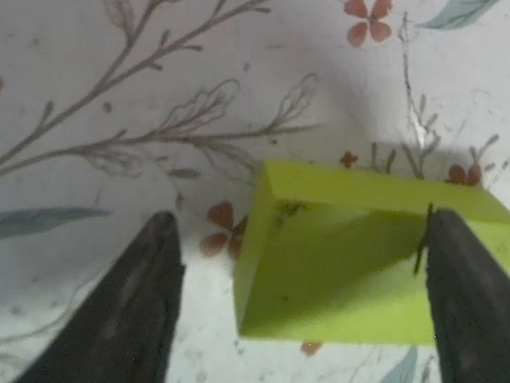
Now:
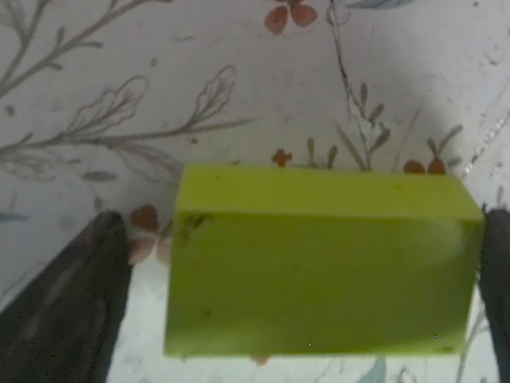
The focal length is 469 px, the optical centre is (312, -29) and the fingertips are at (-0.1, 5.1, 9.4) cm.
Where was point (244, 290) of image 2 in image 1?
[325, 278]
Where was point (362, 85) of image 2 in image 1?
[422, 96]
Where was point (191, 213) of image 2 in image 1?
[288, 201]
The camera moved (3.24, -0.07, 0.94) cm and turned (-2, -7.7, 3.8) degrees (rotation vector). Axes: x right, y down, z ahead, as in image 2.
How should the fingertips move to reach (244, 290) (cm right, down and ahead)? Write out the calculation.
Same point in image 1: (325, 278)
Lens distortion: small
With the camera's turn undone = (325, 278) rotated by (2, 7.7, -3.8) degrees = (407, 256)
Parallax in x = 407 - 244 = 163 px
Pixels from centre = 407 - 312 = 95 px
Depth = (focal length * move right - pixels from centre * move ahead) / parallax = (469 * 3.24 - 95 * 0.94) / 163 = (1519.56 - 89.3) / 163 = 1430.26 / 163 = 8.8 cm
Right of the camera: about -1.2 cm
Down from the camera: about 5.6 cm
From the fingertips = (right, down, depth) - fingertips = (-1.2, 5.6, 8.8) - (-0.1, 5.1, 9.4) = (-1.1, 0.5, -0.6) cm
Would closing now pinch that exact spot? yes
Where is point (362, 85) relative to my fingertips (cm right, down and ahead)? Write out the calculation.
Same point in image 1: (422, 96)
Lens distortion: small
With the camera's turn undone = (422, 96) rotated by (2, 7.7, -3.8) degrees = (498, 74)
Parallax in x = 498 - 362 = 136 px
Pixels from centre = 498 - 312 = 186 px
Depth = (focal length * move right - pixels from centre * move ahead) / parallax = (469 * 3.24 - 186 * 0.94) / 136 = (1519.56 - 174.84) / 136 = 1344.72 / 136 = 9.9 cm
Right of the camera: about 1.1 cm
Down from the camera: about 2.2 cm
From the fingertips = (right, down, depth) - fingertips = (1.1, 2.2, 9.9) - (-0.1, 5.1, 9.4) = (1.2, -2.9, 0.5) cm
Would closing now pinch that exact spot? no
